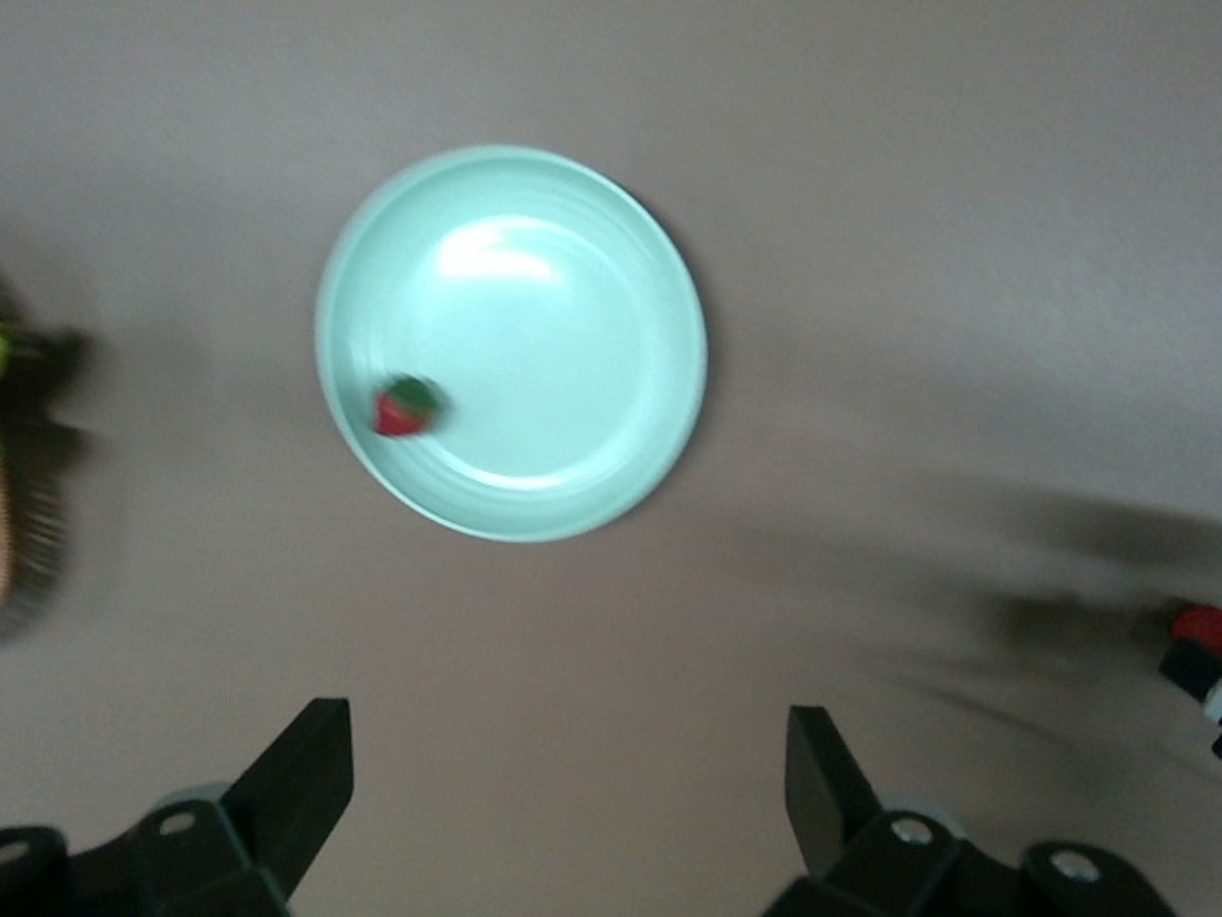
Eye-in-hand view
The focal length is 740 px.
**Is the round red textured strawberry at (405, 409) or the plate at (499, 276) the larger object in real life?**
The plate

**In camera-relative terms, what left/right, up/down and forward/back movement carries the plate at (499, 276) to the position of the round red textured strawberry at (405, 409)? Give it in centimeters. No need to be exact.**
Left by 5 centimeters, down by 7 centimeters and back by 0 centimeters

